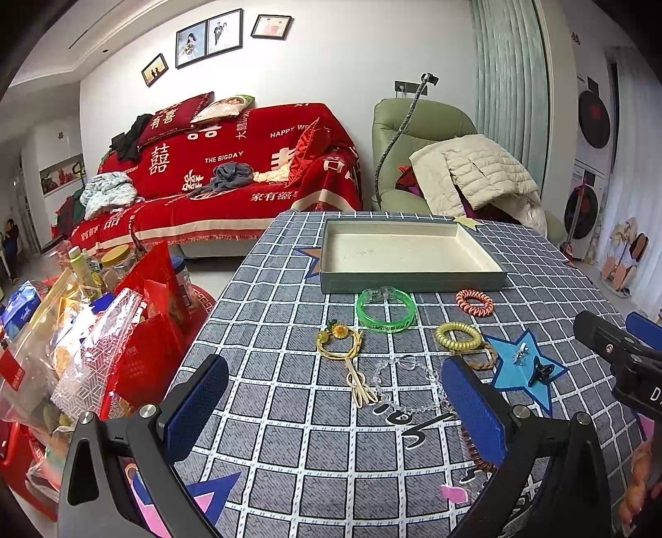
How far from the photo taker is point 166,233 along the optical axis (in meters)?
1.223

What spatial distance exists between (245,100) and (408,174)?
1.397 meters

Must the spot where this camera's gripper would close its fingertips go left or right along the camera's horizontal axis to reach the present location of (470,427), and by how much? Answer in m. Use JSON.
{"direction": "right", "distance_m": 0.050}

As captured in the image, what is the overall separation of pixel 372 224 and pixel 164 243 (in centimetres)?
46.7

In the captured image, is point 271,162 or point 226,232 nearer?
point 226,232

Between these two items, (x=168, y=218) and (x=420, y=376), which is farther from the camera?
(x=168, y=218)

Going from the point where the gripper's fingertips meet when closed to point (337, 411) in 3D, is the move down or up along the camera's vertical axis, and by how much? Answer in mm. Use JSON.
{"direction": "down", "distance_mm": 81}

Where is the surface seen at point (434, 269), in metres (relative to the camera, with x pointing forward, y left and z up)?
(0.403, -0.168, 0.023)

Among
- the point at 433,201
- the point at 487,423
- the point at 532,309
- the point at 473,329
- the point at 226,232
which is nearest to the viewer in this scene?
the point at 487,423

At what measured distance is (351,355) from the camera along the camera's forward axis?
26.3 centimetres

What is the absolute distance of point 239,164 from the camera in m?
1.447

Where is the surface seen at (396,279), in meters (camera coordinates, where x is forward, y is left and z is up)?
(0.340, -0.086, 0.005)

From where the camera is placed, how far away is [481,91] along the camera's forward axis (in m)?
1.291

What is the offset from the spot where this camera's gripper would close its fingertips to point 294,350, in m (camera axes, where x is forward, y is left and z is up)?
(0.143, 0.043, -0.039)

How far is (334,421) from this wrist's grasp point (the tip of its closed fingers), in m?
0.112

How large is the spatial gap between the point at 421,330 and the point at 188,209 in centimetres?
137.0

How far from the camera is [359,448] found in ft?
0.586

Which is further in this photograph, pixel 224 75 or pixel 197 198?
pixel 224 75

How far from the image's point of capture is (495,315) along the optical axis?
0.306 metres

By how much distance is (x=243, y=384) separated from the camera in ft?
0.768

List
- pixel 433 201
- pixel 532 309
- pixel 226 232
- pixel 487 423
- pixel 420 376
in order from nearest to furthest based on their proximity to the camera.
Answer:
pixel 487 423
pixel 420 376
pixel 532 309
pixel 433 201
pixel 226 232

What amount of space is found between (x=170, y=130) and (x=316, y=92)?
1.177 m

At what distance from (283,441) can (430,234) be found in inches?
19.07

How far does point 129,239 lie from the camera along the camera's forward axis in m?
1.239

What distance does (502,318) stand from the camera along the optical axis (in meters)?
0.300

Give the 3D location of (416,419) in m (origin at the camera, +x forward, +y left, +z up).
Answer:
(0.198, -0.075, -0.122)

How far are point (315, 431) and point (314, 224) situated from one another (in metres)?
0.470
